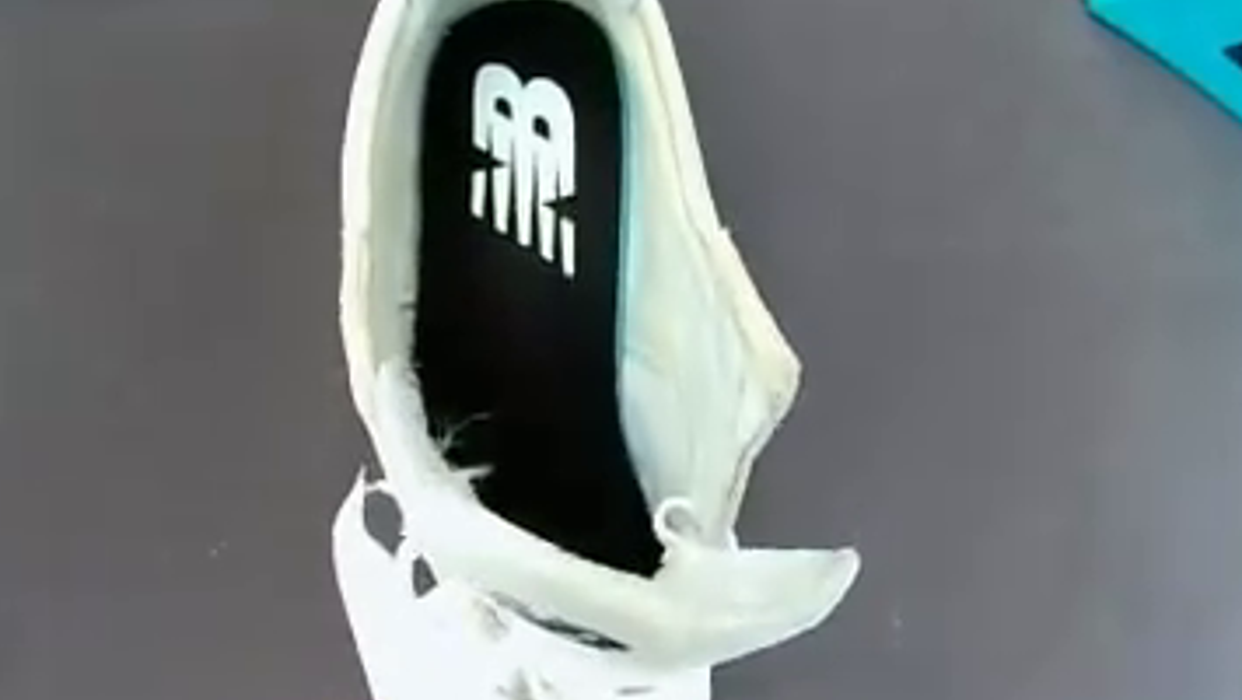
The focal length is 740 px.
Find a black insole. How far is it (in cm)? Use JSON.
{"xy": [516, 337], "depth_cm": 20.0}
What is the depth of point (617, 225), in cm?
18.8
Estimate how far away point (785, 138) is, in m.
0.24
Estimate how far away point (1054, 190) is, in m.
0.26
